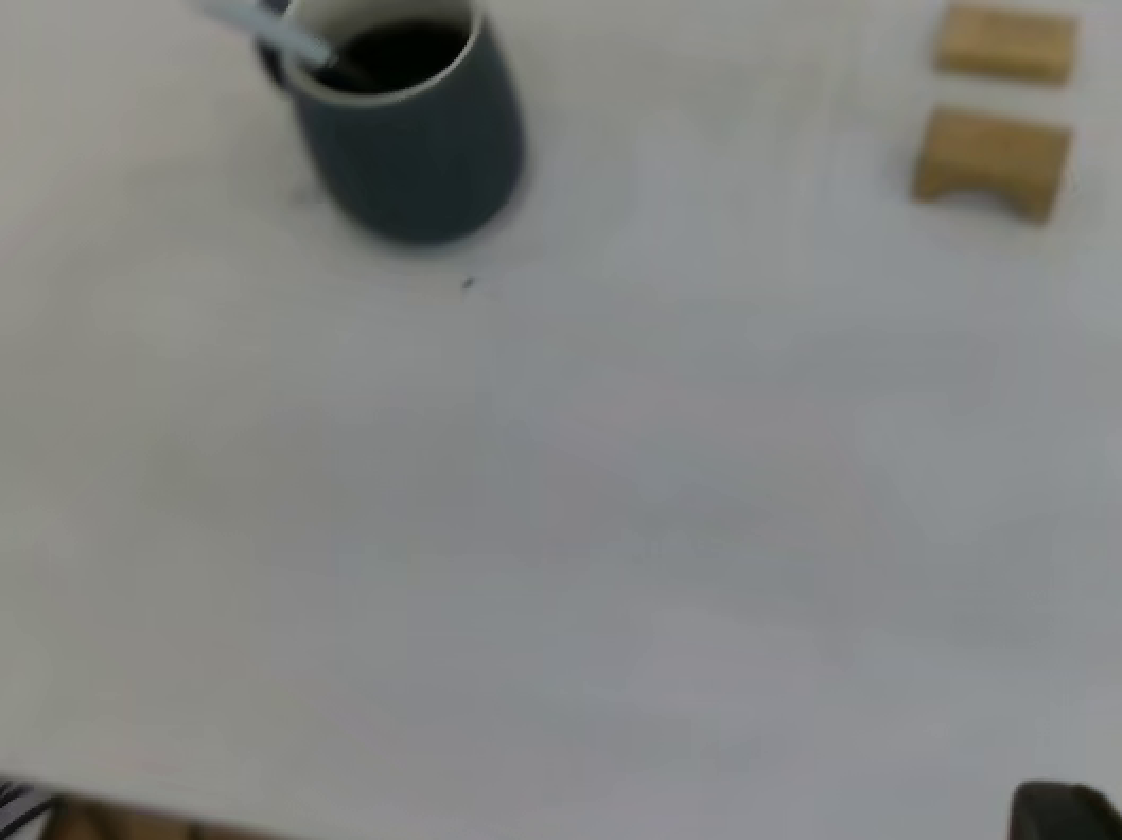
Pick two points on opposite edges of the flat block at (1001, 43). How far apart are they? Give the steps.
Real span: about 6.1 cm
Edges: (938, 36), (1073, 51)
Span in the image = sqrt((1073 - 938)^2 + (51 - 36)^2) = 136 px
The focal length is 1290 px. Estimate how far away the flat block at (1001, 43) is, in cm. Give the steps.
Depth = focal length * real span / span in the image = 1290 * 6.1 / 136 = 57.9 cm
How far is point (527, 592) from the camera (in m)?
0.508
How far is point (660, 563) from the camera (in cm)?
51.0
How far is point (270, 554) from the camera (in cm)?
52.0
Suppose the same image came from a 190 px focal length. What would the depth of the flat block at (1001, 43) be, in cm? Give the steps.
Depth = focal length * real span / span in the image = 190 * 6.1 / 136 = 8.5 cm
